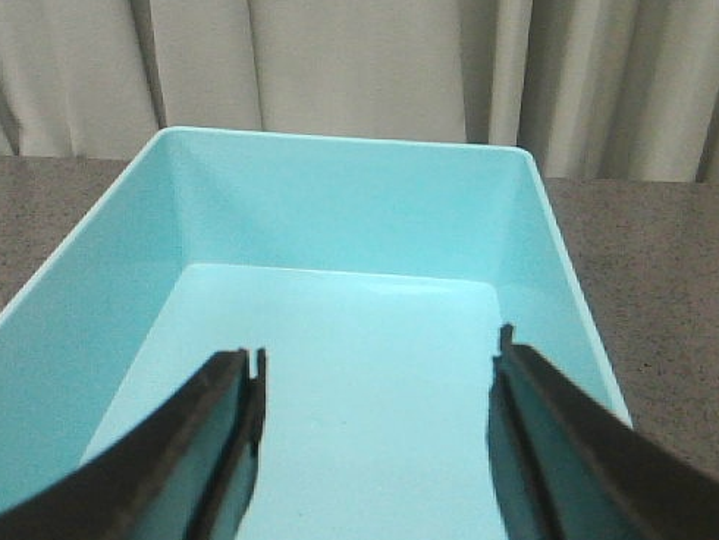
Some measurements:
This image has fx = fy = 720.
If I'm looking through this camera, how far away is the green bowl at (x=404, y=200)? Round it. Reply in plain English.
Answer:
I can't see the green bowl here.
What's the range from the camera to the point at (x=421, y=182)? Round it. Reply in plain English.
Answer:
About 18 inches from the camera.
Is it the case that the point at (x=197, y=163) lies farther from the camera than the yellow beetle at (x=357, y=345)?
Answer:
I can't see the yellow beetle here.
What's the straight distance from the point at (x=621, y=330) over to the point at (x=467, y=25)? Round it. Reply in plain English.
Answer:
Close to 12 inches.
Locate a blue box and estimate the distance from the camera (inches).
Answer:
(x=341, y=389), 16 inches
